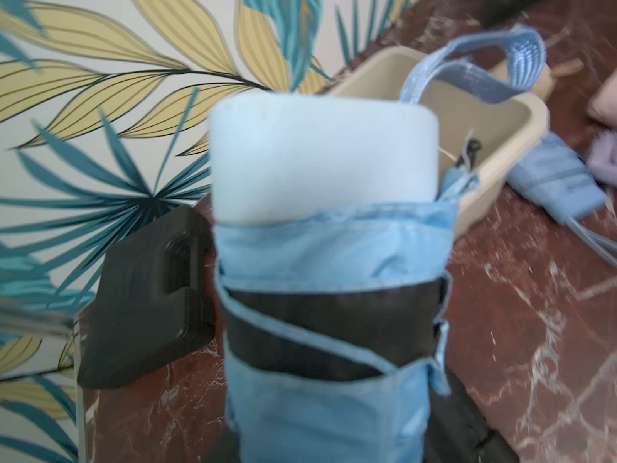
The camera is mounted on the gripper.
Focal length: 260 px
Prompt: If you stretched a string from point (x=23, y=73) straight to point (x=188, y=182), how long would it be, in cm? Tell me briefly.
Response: 25.8 centimeters

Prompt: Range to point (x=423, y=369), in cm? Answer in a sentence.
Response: Its depth is about 6.8 centimeters.

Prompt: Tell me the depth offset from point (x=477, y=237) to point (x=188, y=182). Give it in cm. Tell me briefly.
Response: Something like 27.5 centimeters.

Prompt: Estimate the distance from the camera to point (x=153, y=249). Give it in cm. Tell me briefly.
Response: Looks like 45.9 centimeters.

